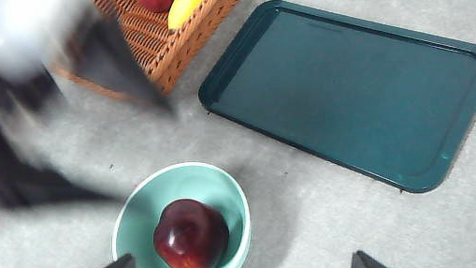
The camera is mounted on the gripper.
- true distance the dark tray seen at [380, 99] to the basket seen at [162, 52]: 22.4 cm.
